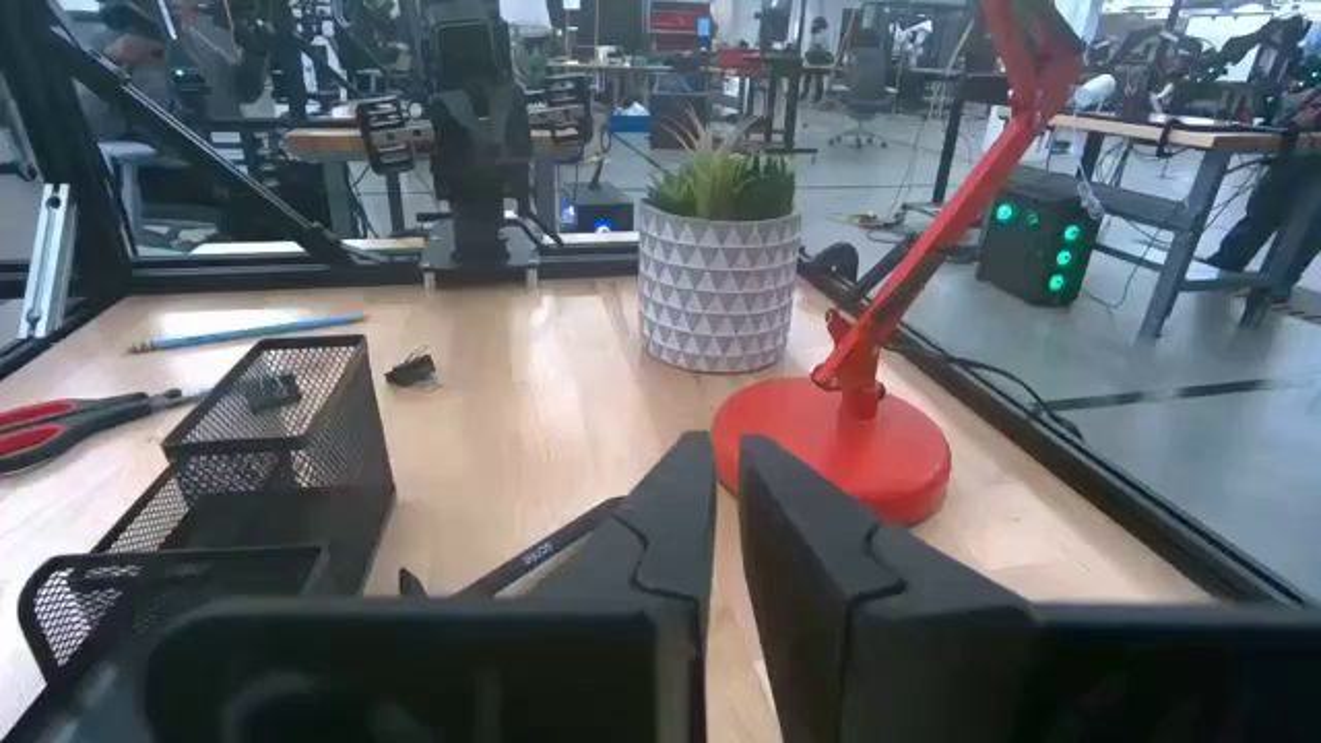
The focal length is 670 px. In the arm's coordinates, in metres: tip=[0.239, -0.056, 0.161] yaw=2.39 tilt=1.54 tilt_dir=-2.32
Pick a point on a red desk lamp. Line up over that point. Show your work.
Red desk lamp: pixel (851, 430)
Where the gripper would land: below the image
Gap right in the image: about 0.110 m
Gap up in the image: about 0.274 m
Image right, in the arm's axes = (cos(yaw), sin(yaw)) = (cos(2.39), sin(2.39)) = (-0.731, 0.683)
Image up, in the arm's axes = (-sin(yaw), cos(yaw)) = (-0.683, -0.731)
Move = gap right * image right + gap up * image up = 0.110 * (-0.731, 0.683) + 0.274 * (-0.683, -0.731) = (-0.268, -0.125) m
Target = tip + move = (0.239, -0.056) + (-0.268, -0.125) = (-0.029, -0.181) m
Distance to move = sqrt((-0.268)^2 + (-0.125)^2) = 0.296 m
Lined up before the move (within 0.02 m)? 0.296 >= 0.02, so no
